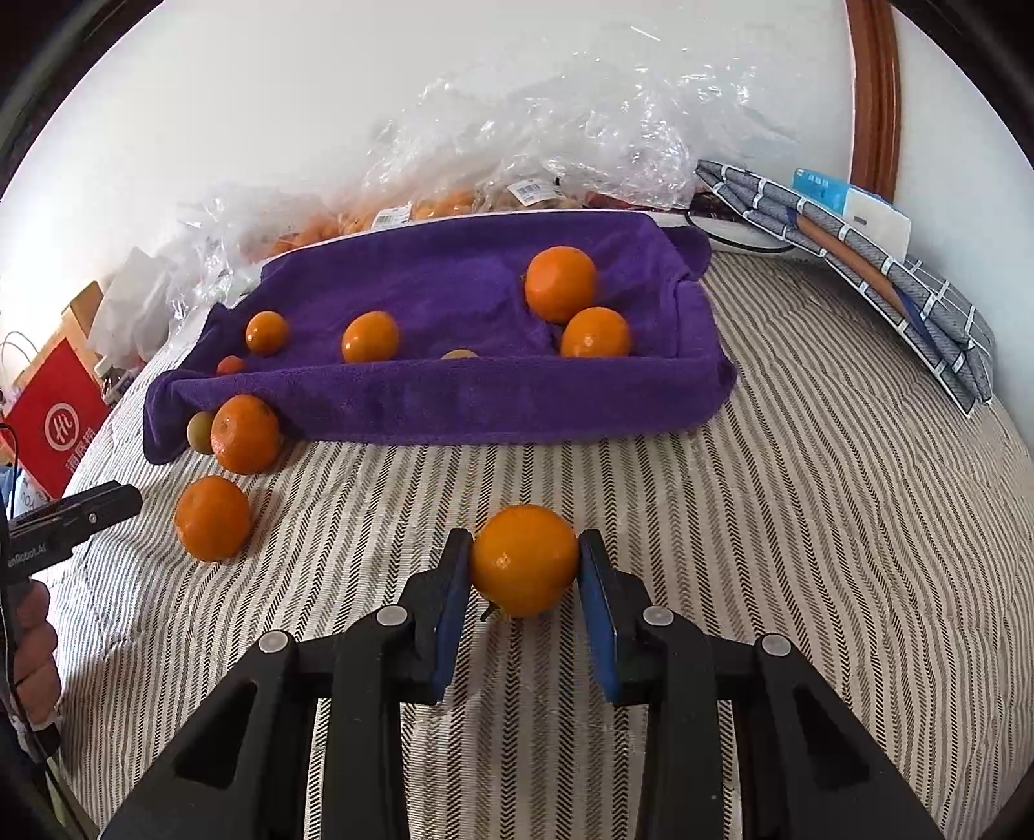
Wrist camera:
In terms of distance to the camera, between the purple towel and the orange the larger belongs to the purple towel.
For the orange, the width is 3.0 centimetres.
